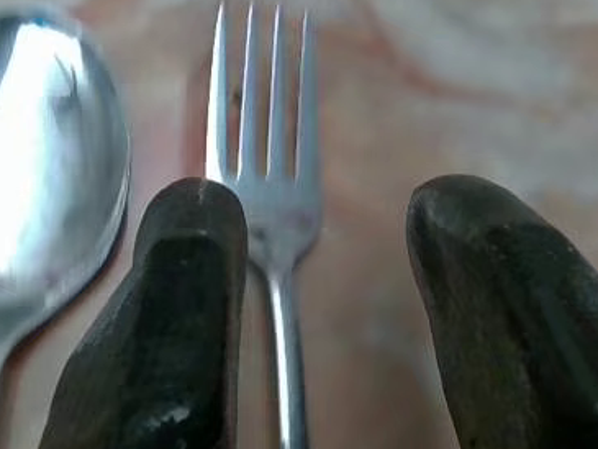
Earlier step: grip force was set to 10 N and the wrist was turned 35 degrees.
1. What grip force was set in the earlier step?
10 N
2. Estimate how far pixel (426, 135) lies from pixel (312, 141) in the physical scene. Roughly is fine.
30 millimetres
3. Compute the depth of the fork at (269, 161) in camera coordinates. Roughly is fine.
137 millimetres
4. Please give distance of the fork at (269, 161) from the spoon at (5, 161). Roughly is fine.
54 millimetres
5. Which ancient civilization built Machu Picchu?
Machu Picchu was built by the Inca in the 15th century, so it is not strictly ancient.
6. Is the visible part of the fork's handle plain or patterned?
Plain
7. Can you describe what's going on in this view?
Two dark gripper fingers reach in from the bottom of the view, with a shiny metal fork partly behind the left one. A metal spoon lies at the left edge, partly out of view. Both utensils rest on a pinkish-beige surface with soft swirls.
8. Please tell me the depth of pixel (312, 141) as seen from the camera. Roughly is fine.
143 millimetres
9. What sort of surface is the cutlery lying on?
It is lying on a pinkish-beige surface with a soft, marble-like look.
